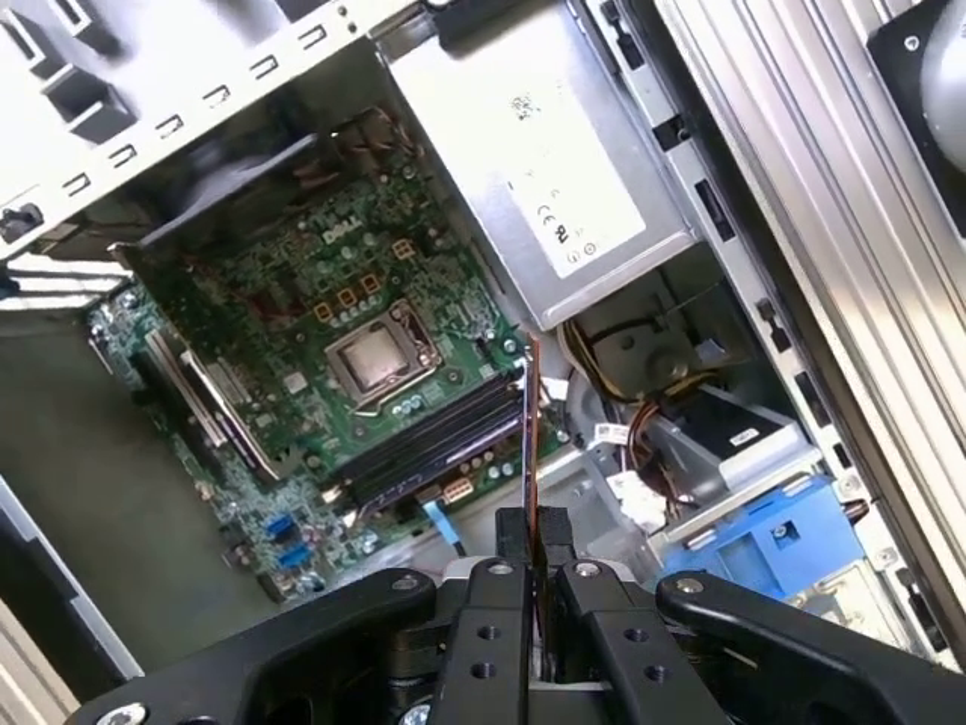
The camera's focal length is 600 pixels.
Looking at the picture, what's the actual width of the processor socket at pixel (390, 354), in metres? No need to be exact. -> ~0.07 m
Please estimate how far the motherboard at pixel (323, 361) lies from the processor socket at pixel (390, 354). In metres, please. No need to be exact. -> ~0.05 m
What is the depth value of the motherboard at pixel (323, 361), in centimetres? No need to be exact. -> ~40 cm
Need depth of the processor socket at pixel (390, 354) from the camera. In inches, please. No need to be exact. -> ~16 in
